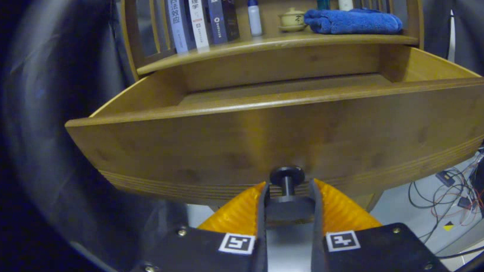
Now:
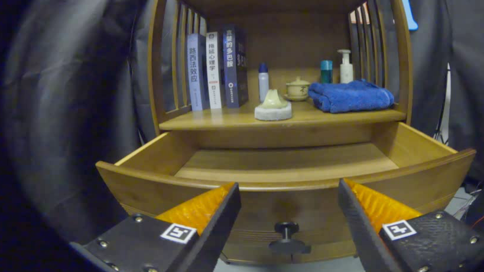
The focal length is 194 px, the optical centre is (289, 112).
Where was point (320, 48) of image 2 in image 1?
out of view
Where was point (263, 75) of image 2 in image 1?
[253, 8]
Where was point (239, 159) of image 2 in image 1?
[232, 97]
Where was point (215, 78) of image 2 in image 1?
[200, 16]
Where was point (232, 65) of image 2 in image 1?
[217, 0]
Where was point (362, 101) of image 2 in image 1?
[367, 21]
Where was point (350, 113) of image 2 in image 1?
[355, 35]
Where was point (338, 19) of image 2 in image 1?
out of view
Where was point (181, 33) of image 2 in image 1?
out of view
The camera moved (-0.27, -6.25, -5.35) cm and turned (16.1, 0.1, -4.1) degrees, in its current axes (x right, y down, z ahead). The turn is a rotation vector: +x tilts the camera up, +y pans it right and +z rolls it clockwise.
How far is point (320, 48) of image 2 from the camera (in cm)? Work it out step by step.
Match in image 1: out of view, so can't triangulate
Depth by eye ≈ 67.3 cm
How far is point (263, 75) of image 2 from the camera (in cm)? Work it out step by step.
Match in image 1: (253, 8)
Lens distortion: too large to triangulate
Depth by eye ≈ 58.6 cm
